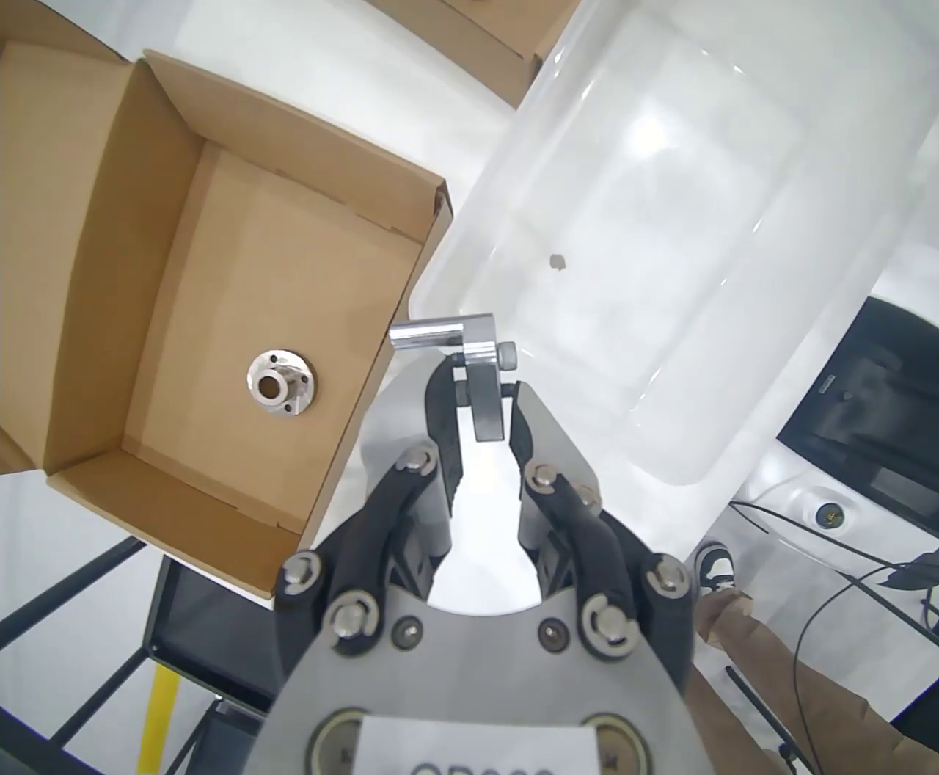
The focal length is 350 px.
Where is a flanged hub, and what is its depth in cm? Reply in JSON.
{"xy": [280, 383], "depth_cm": 27.4}
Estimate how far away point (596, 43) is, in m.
0.236
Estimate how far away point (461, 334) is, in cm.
12.6
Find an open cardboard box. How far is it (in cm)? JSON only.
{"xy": [95, 242], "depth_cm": 22.4}
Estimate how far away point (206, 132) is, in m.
0.246
